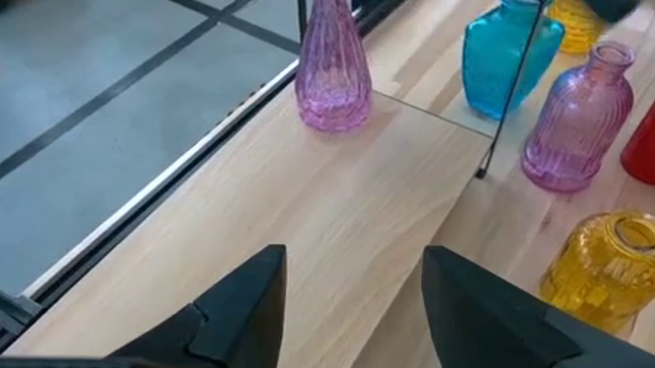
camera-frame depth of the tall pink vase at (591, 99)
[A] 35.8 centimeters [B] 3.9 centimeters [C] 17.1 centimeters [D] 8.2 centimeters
[A]
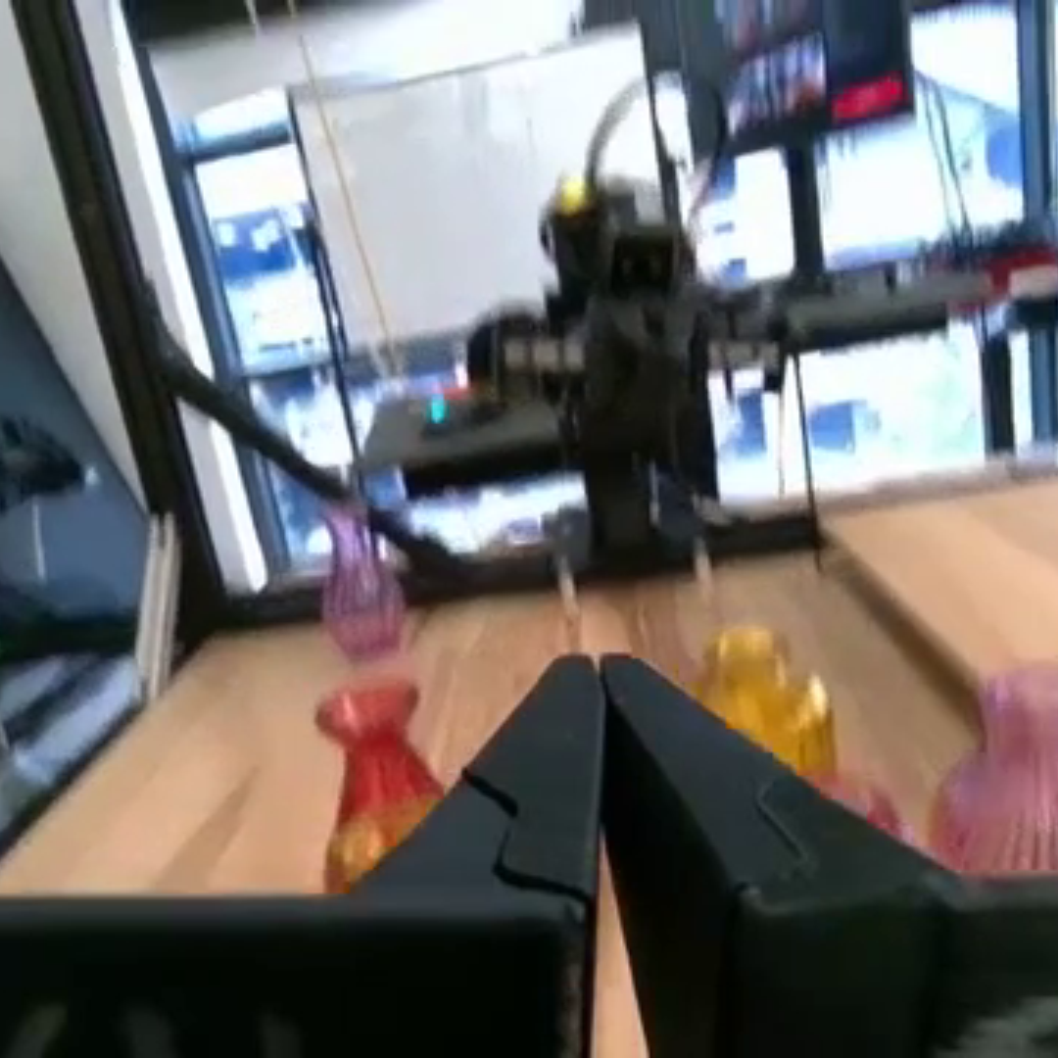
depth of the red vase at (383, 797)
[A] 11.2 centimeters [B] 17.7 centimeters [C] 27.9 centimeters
[C]
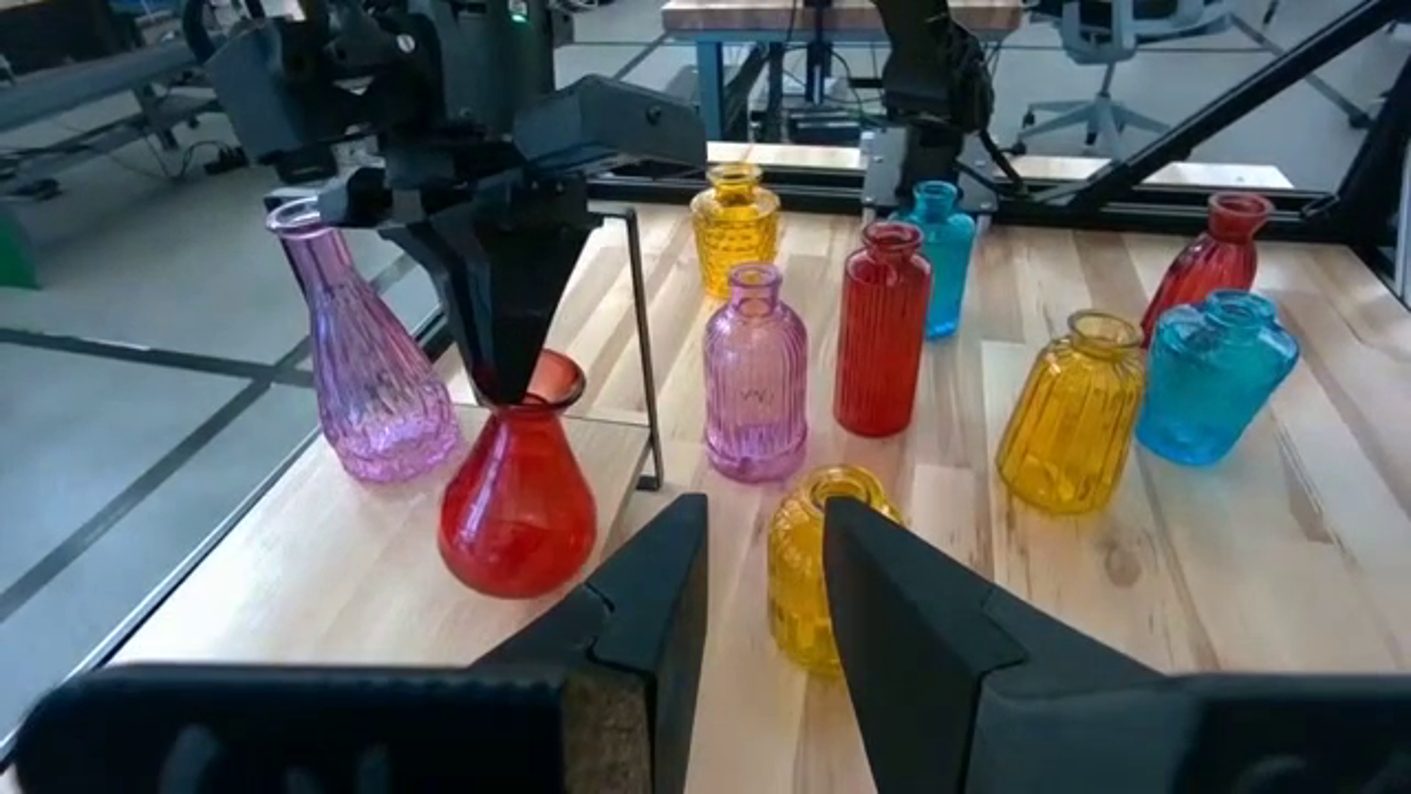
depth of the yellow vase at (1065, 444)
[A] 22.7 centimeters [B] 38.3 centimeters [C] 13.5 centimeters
[B]
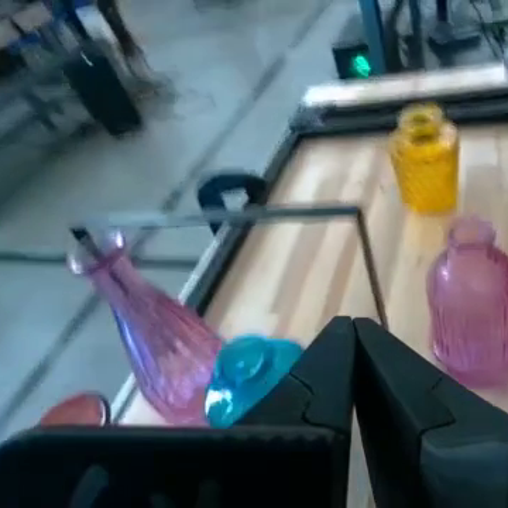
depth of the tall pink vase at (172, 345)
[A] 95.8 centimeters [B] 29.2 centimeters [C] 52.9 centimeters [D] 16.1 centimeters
[B]
